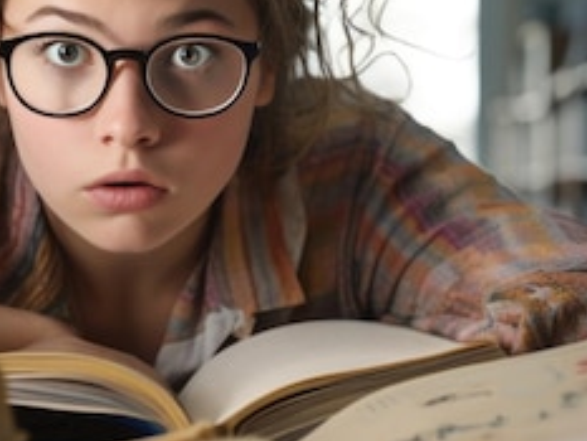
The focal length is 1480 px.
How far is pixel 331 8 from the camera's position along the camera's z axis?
1349 mm

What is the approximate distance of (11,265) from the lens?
117 centimetres

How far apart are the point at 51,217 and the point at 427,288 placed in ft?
0.99

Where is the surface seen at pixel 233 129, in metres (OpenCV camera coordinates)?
(-0.04, -0.06, 1.02)

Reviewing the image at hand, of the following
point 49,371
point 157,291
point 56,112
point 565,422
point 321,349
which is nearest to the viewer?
point 565,422

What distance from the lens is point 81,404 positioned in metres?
0.68

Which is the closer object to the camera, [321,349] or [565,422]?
[565,422]

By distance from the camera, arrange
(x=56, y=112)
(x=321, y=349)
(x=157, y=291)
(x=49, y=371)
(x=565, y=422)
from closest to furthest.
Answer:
(x=565, y=422), (x=49, y=371), (x=321, y=349), (x=56, y=112), (x=157, y=291)

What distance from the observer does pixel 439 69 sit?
25.3 ft

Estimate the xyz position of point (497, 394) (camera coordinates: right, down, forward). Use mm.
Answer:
(79, 68, 591)

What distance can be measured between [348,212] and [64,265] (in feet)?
0.82

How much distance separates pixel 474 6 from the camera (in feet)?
25.2

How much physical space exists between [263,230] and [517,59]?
21.9ft

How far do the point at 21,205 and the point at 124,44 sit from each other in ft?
0.85

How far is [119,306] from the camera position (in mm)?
1214

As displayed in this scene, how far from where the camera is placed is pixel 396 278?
1.24m

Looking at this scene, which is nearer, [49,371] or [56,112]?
[49,371]

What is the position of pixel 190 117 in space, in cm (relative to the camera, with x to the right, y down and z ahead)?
(-7, -7, 98)

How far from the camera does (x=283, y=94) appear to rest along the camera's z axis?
122 centimetres

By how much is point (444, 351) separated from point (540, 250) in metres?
0.32

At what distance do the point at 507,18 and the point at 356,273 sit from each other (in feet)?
21.6

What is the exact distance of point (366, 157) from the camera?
50.8 inches

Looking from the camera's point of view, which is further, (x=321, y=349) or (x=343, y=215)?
(x=343, y=215)
